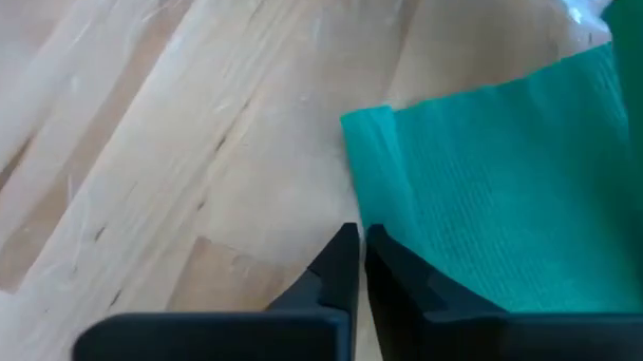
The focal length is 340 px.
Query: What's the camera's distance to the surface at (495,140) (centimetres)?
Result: 11.5 centimeters
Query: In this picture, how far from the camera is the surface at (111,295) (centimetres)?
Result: 10.3 centimeters
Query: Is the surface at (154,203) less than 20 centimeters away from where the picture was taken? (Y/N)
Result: Y
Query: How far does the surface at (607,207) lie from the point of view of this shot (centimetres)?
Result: 10.6 centimeters
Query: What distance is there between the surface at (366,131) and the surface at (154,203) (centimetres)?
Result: 7.3 centimeters
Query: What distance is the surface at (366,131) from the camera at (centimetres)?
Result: 11.6 centimeters
